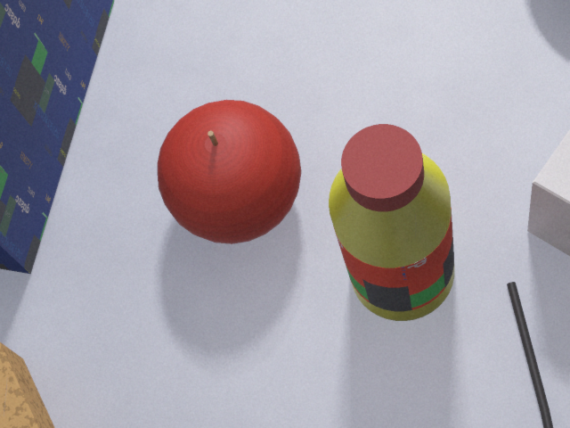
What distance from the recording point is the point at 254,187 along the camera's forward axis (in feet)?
1.680

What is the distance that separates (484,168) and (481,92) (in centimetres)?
4.0

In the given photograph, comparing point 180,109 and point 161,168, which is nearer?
point 161,168

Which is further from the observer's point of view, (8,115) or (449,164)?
(449,164)

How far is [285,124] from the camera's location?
581 millimetres

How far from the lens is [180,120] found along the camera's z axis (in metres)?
0.532

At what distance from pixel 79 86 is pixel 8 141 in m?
0.078

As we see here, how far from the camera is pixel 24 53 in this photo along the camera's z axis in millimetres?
530

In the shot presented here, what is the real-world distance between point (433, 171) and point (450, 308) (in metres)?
0.100

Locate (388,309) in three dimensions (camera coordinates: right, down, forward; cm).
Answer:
(4.6, 4.2, 52.0)

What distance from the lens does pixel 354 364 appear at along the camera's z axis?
530 mm

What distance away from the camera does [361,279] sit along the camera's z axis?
0.496 m

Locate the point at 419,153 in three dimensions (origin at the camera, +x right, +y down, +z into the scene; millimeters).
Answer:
(49, -22, 428)

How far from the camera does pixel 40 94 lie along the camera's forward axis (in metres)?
0.552

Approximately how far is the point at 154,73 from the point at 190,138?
0.318 ft

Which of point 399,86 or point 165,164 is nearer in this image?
point 165,164

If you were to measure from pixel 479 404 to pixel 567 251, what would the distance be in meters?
0.080

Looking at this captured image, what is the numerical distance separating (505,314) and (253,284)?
0.117 meters

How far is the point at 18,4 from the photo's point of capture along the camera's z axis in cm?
51.7

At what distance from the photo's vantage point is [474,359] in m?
0.522

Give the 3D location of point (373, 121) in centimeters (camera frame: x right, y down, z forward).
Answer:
(4.3, -4.5, 57.4)
